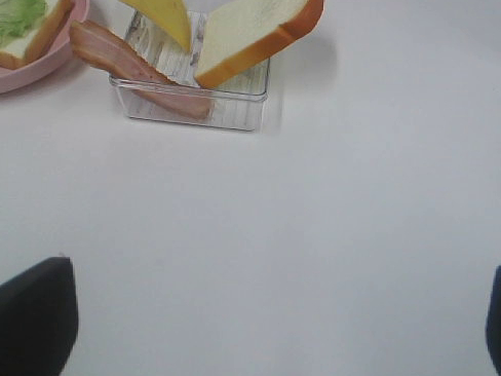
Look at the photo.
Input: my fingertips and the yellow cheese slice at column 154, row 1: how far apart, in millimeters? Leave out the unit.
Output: 435
